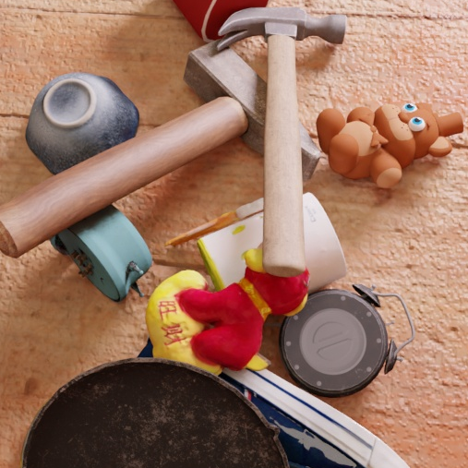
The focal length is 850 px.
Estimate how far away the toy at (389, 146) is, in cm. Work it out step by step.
Opposite edges: (318, 139), (464, 128)
True span across the view ~ 13.1 cm
Span in pixels = sqrt((464 - 318)**2 + (139 - 128)**2) = 146 px
Distance = focal length * true span / span in pixels = 850 * 13.1 / 146 = 76.3 cm
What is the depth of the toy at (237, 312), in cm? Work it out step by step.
Opposite edges: (147, 308), (303, 307)
True span across the view ~ 12.0 cm
Span in pixels = sqrt((303 - 147)**2 + (308 - 307)**2) = 156 px
Distance = focal length * true span / span in pixels = 850 * 12.0 / 156 = 65.4 cm
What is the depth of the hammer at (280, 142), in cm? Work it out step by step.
Opposite edges: (309, 14), (265, 270)
True span across the view ~ 21.8 cm
Span in pixels = sqrt((309 - 265)**2 + (270 - 14)**2) = 260 px
Distance = focal length * true span / span in pixels = 850 * 21.8 / 260 = 71.3 cm
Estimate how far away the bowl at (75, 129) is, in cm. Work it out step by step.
Opposite edges: (28, 146), (129, 98)
True span across the view ~ 10.5 cm
Span in pixels = sqrt((129 - 28)**2 + (146 - 98)**2) = 112 px
Distance = focal length * true span / span in pixels = 850 * 10.5 / 112 = 79.7 cm
